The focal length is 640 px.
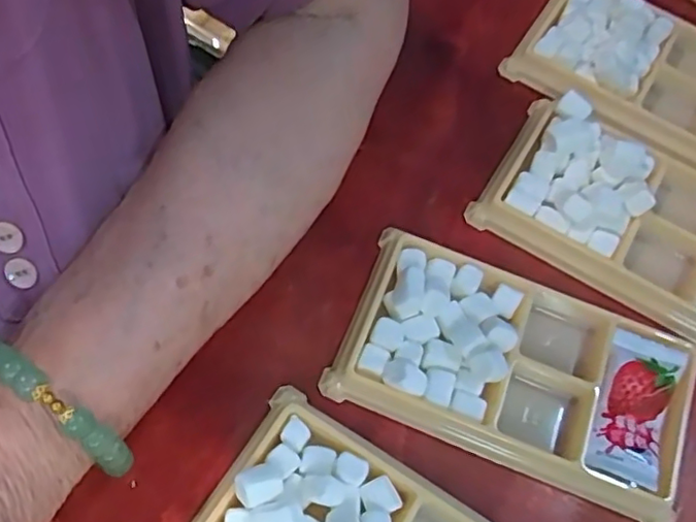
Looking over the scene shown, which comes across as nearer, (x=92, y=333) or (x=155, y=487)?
(x=92, y=333)

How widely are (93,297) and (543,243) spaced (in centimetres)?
18.6

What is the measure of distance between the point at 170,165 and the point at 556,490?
18.5cm

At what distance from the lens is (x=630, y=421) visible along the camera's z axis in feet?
0.805

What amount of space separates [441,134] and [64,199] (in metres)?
0.176

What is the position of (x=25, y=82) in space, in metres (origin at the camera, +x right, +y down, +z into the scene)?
(-0.103, -0.056, 0.202)

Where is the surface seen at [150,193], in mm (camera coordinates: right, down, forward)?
(-71, -23, 223)

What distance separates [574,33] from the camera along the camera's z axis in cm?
33.5

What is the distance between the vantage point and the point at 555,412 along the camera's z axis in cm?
25.6

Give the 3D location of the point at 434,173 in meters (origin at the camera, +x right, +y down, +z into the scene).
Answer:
(0.038, -0.038, 0.306)

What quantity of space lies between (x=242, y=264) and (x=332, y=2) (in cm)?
10.0

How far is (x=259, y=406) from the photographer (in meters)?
0.238

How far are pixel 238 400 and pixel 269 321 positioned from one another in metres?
0.035

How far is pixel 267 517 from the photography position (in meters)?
0.204

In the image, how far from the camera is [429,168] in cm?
30.8

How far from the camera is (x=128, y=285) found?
0.664 ft

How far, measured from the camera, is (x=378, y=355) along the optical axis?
0.248m

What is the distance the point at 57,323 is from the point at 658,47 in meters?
0.310

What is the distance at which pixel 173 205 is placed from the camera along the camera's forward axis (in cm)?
21.3
